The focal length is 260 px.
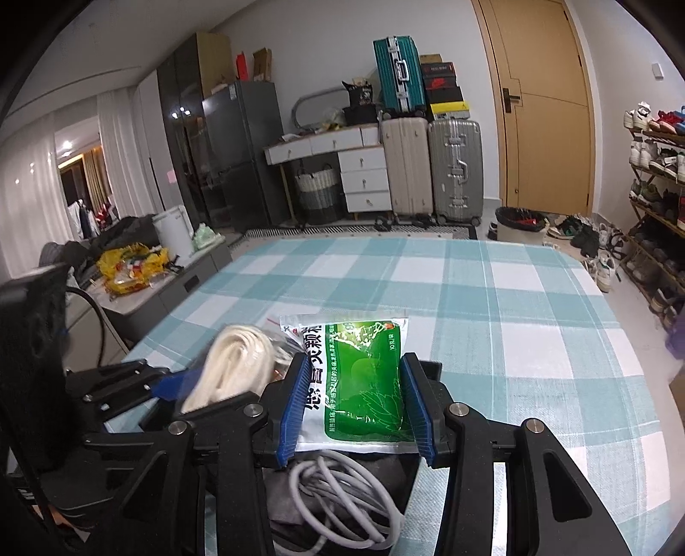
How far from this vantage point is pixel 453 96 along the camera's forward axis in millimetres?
1291

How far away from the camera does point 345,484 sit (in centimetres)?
10.0

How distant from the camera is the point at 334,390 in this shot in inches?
4.44

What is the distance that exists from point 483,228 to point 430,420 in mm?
1812

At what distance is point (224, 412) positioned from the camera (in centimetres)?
12.0

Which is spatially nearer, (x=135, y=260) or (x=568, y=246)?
(x=135, y=260)

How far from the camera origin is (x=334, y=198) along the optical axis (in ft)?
6.572

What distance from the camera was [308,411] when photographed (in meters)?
0.110

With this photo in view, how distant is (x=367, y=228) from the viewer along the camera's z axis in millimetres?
1866

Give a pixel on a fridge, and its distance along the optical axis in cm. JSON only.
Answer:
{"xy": [240, 150], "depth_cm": 185.5}

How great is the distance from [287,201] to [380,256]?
6.850ft

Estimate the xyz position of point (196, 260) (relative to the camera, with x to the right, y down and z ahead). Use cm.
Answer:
(-63.6, -14.2, 90.8)

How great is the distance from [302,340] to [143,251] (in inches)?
45.44

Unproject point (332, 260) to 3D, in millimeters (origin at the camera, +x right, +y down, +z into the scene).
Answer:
(-40, -63, 458)

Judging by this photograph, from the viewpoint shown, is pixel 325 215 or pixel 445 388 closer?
pixel 445 388

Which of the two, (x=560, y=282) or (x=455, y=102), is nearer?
(x=560, y=282)

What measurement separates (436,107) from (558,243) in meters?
1.199

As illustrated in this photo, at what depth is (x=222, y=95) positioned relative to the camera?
1.549 meters
